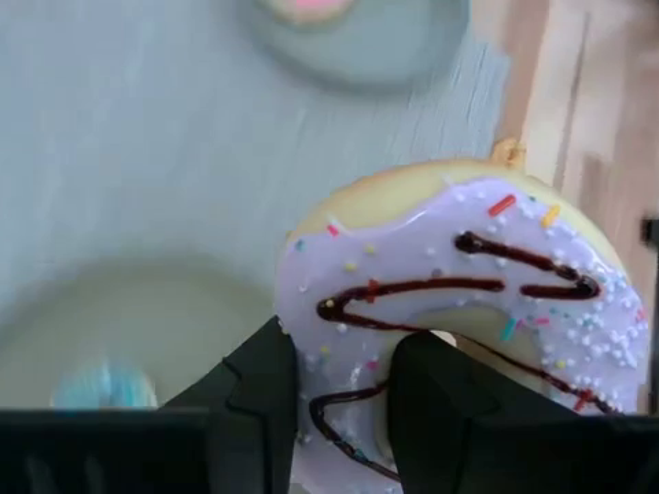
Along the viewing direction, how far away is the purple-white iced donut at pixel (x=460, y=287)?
It's 0.075 metres away.
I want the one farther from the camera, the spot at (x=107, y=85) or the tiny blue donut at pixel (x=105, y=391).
the spot at (x=107, y=85)
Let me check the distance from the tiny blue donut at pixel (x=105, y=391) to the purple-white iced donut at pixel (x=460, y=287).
I'd say 0.201 metres.
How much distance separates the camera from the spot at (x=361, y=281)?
I'd estimate 0.073 metres.
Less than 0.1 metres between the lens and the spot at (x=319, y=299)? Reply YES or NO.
YES
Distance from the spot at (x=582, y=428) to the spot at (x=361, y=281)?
approx 0.038 metres
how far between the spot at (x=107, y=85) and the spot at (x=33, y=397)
~0.191 metres
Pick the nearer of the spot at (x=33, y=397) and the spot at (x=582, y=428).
Going with the spot at (x=582, y=428).
